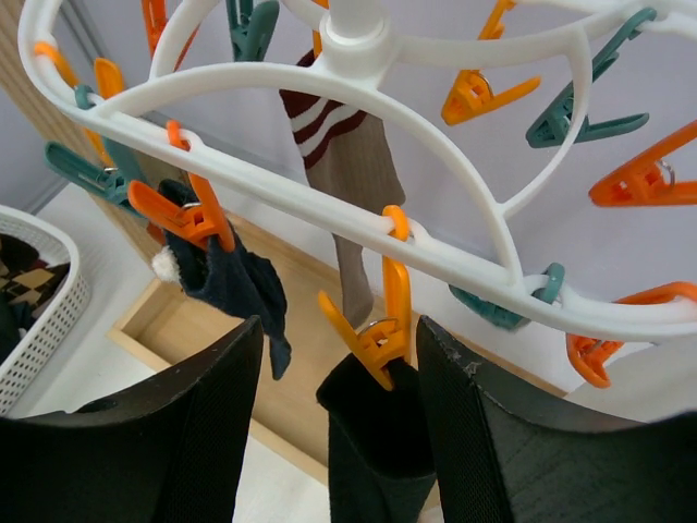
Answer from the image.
depth to point 278,98 (centimeters): 62.2
camera range to point 61,321 (centimeters): 55.8
est. distance point 209,207 to point 278,98 (centimeters): 49.3
further back: point 216,501 or point 274,417: point 274,417
point 209,207 distance to camera (centimeters): 18.2
